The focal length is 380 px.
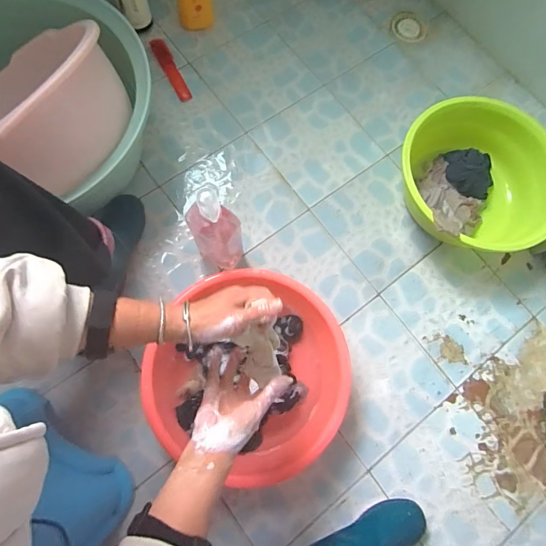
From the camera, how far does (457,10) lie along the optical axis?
103.0 centimetres

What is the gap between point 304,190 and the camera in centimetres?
88.5

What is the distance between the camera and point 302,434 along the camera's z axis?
2.244 ft

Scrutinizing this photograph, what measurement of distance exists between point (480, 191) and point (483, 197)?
0.74 inches

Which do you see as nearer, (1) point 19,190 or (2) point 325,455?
(1) point 19,190

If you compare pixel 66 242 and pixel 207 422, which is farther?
pixel 66 242

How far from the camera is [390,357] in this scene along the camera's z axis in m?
0.803

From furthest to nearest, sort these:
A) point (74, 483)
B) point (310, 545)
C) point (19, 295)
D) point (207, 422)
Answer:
1. point (310, 545)
2. point (74, 483)
3. point (207, 422)
4. point (19, 295)

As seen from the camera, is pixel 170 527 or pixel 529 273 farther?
pixel 529 273

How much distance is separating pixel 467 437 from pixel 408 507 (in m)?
0.183

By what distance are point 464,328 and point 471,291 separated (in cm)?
8.6

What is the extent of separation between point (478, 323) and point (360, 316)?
0.258 metres

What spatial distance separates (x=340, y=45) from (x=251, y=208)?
52.1 cm

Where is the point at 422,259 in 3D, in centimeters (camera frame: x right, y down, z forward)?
(34.1, -3.3, 85.8)

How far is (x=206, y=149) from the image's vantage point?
89.2cm

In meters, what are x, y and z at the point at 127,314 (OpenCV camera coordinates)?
(-0.154, 0.043, 0.404)

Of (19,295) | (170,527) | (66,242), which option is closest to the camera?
(19,295)

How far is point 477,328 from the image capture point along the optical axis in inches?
32.48

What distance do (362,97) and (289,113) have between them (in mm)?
196

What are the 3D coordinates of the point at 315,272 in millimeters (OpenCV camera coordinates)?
(94, -4, 843)

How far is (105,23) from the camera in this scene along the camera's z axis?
715mm

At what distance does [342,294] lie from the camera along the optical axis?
32.74 inches

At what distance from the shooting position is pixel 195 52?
0.938 meters
